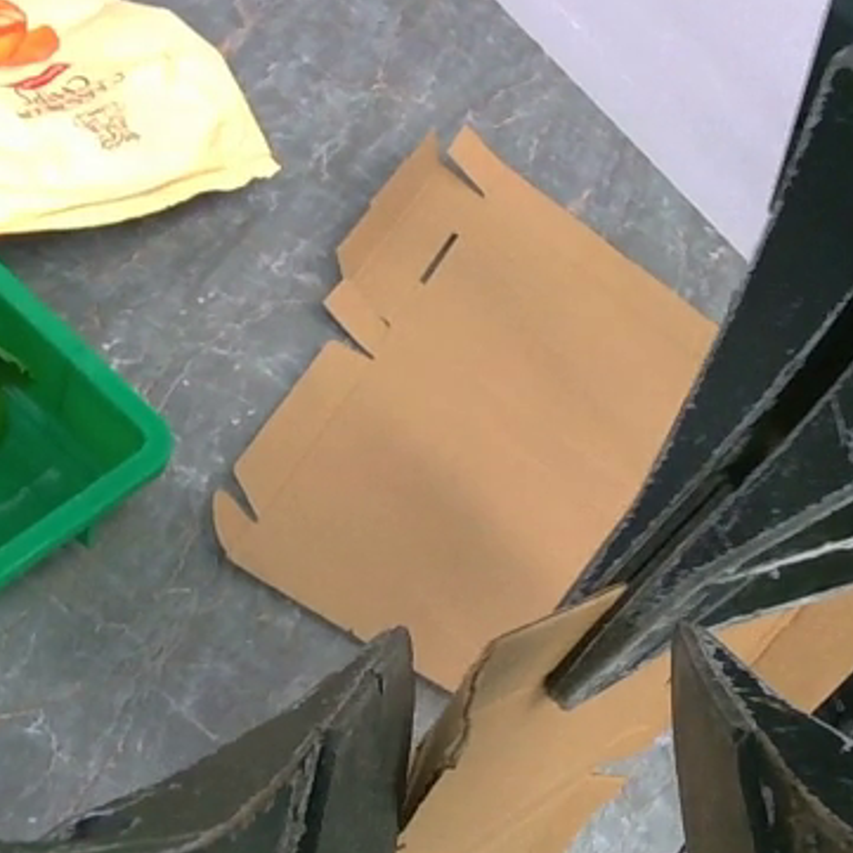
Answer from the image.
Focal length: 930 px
If the wrist turned the camera away from the green vegetable crate at column 83, row 440, would it be turning left or right?
Right
Does the right side of the frame lie nearer to the green vegetable crate at column 83, row 440 than the left side does?
No
